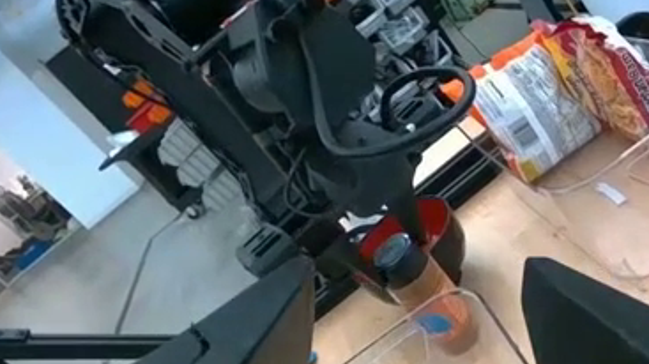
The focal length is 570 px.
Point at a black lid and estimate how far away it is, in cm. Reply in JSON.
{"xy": [400, 257], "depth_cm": 44.1}
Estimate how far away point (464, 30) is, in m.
3.749
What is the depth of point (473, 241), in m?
0.580
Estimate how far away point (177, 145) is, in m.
2.686
